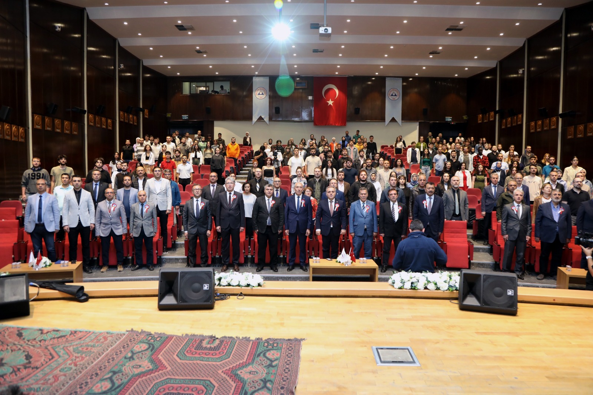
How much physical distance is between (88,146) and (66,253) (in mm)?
6696

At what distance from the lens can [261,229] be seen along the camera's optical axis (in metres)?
6.34

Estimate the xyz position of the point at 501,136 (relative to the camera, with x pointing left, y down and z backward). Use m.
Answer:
(-7.91, -2.34, -15.59)

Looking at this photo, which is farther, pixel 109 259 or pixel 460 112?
pixel 460 112

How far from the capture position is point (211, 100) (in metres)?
18.6

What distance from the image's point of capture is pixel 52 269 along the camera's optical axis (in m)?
4.69

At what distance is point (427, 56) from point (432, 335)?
570 inches

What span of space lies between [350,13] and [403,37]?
2.98 m

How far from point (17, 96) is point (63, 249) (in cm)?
458

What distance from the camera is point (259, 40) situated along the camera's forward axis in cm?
1376

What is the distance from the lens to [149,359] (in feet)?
8.91

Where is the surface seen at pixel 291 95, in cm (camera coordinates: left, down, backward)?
(25, -470, -1853)

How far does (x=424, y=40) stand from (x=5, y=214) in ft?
41.6

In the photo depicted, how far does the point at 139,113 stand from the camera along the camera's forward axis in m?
16.0

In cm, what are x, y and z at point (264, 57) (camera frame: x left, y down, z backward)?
(125, -545, -1576)

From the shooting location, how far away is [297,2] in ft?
35.8

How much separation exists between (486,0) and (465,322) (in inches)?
400

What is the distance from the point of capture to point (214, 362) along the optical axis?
2699mm

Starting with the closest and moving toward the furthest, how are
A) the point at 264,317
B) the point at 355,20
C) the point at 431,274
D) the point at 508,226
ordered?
the point at 264,317 → the point at 431,274 → the point at 508,226 → the point at 355,20

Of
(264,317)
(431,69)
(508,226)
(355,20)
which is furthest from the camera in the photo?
(431,69)

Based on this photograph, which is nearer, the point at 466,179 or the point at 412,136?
the point at 466,179

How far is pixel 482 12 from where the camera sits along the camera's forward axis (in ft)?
36.9

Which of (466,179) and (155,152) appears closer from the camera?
(466,179)
